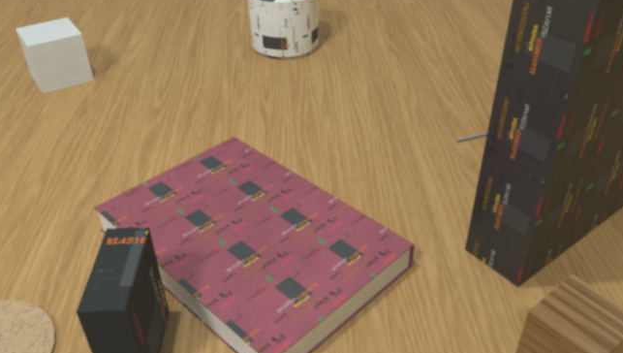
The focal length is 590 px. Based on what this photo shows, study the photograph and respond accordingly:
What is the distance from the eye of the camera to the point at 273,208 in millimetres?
480

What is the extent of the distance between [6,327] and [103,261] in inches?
4.68

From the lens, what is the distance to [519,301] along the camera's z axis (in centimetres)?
43.0

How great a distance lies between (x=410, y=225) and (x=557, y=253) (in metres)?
0.12

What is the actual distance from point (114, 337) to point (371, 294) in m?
0.18

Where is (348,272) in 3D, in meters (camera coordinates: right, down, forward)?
(0.026, 0.069, 0.421)

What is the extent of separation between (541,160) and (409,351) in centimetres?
15.3

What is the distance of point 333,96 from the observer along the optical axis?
67.4 centimetres

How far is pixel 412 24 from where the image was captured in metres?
0.83

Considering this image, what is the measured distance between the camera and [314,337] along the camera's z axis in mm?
395

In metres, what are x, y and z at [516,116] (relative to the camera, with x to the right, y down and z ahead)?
(0.133, -0.039, 0.379)

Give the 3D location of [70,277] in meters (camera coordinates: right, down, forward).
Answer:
(-0.184, 0.077, 0.457)

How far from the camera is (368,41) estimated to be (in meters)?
0.79

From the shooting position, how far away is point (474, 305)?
0.43 metres

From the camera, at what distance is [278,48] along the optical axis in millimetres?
737

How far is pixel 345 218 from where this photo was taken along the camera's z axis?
468mm
